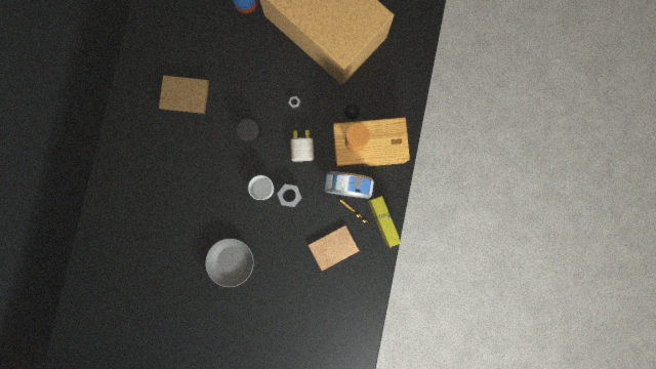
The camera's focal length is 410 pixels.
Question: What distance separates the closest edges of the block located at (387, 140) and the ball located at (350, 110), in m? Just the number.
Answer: 0.014

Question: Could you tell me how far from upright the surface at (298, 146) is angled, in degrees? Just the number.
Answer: 87

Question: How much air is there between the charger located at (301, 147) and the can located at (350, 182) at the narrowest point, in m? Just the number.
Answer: 0.042

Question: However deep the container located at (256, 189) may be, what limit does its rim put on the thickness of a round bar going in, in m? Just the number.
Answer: 0.042

